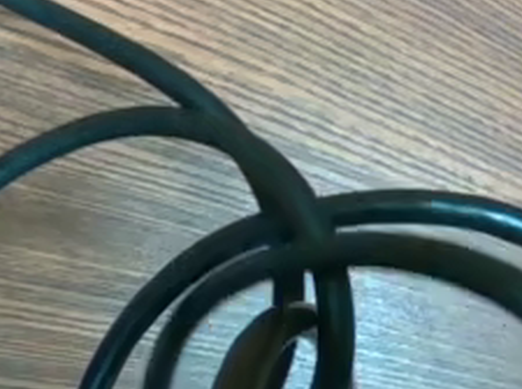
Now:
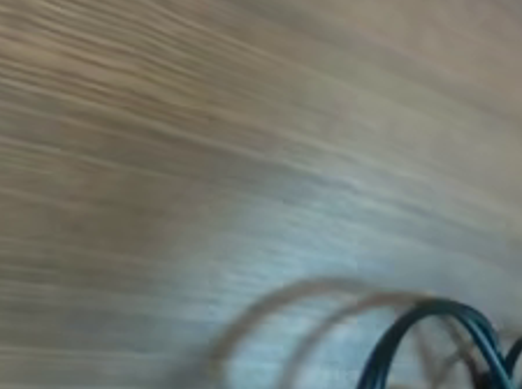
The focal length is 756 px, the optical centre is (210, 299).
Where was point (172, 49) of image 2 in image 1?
out of view
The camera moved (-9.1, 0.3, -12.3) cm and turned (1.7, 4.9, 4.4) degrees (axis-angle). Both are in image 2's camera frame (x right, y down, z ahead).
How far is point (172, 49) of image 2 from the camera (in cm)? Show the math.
Same point in image 1: out of view, so can't triangulate
Depth ≈ 26.3 cm
